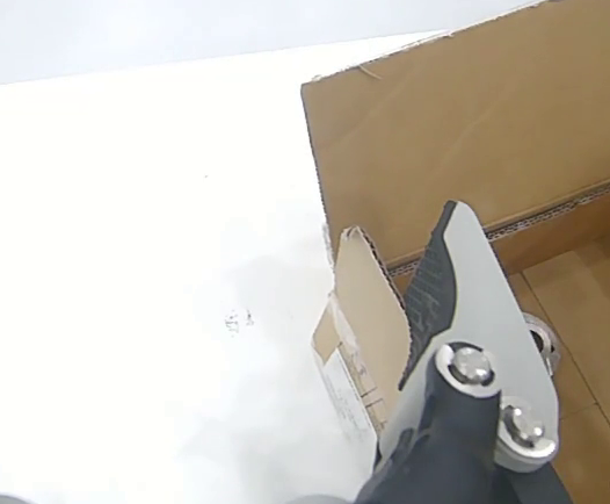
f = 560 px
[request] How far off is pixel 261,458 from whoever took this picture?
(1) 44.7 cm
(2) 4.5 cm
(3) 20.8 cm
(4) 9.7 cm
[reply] (1) 44.7 cm
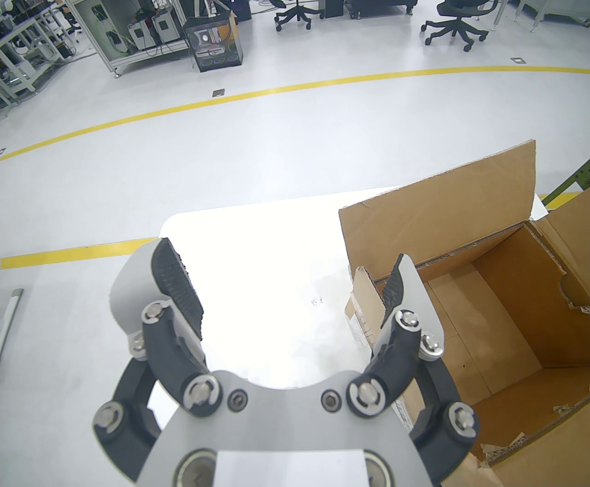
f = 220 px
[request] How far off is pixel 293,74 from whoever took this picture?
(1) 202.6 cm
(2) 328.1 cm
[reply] (1) 202.6 cm
